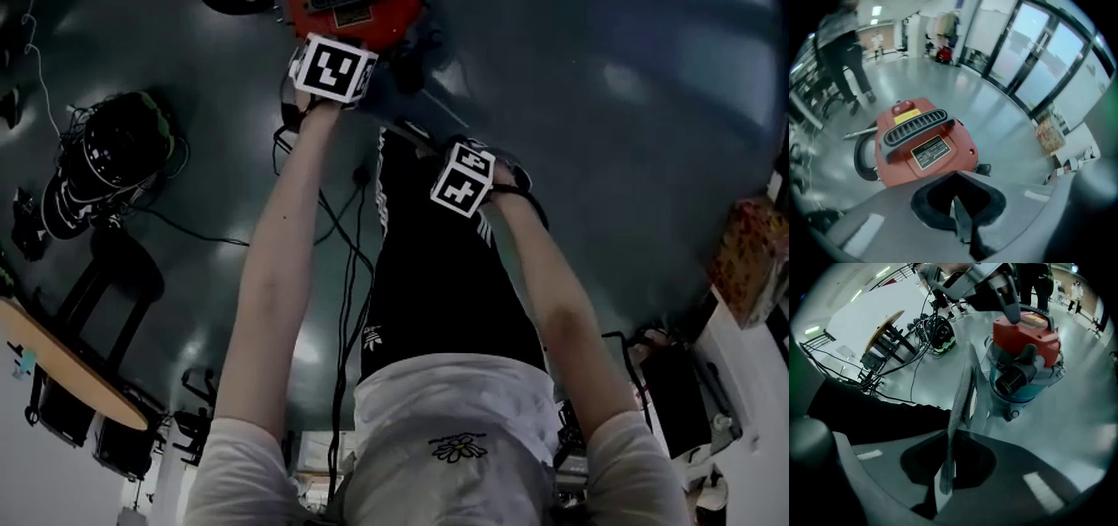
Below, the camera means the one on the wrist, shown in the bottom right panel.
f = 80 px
Say whether the surface at (918, 399) sits closer to the lens than the surface at (893, 344) does. Answer: Yes.
how far the surface at (918, 399) from the surface at (893, 344)
In inches, please. Leave out the unit. Answer: 108.5
The surface at (985, 330) to the surface at (903, 388), how far (inches)? Leave out the unit. Answer: 50.5
From the surface at (926, 364), how far is the surface at (918, 360) (inches)? Leave out the unit. Answer: 9.4
Pick the nearer of the surface at (1016, 435) and the surface at (926, 364). Answer: surface at (1016, 435)
How far back from the lens is the surface at (918, 360) (inches)? Leave out the unit. Answer: 40.2
